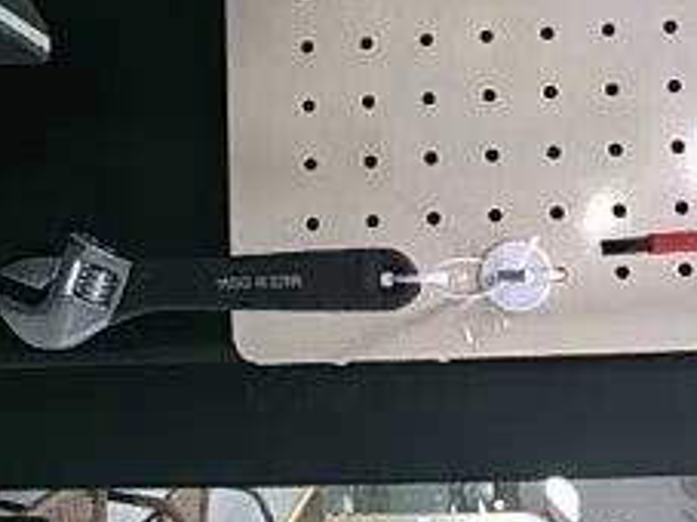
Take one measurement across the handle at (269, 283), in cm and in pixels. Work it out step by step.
Actual size ≈ 8.8 cm
Endpoints: (126, 289), (377, 280)
Size in pixels = √((377 − 126)² + (289 − 280)²) = 251 px
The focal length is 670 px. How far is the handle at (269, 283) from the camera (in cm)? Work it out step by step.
Distance = focal length × actual size / size in pixels = 670 × 8.8 / 251 = 23.5 cm
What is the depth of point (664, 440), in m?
0.34
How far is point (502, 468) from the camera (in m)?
0.34
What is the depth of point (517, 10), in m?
0.32
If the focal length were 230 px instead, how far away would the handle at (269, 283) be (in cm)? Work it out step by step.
Distance = focal length × actual size / size in pixels = 230 × 8.8 / 251 = 8.1 cm
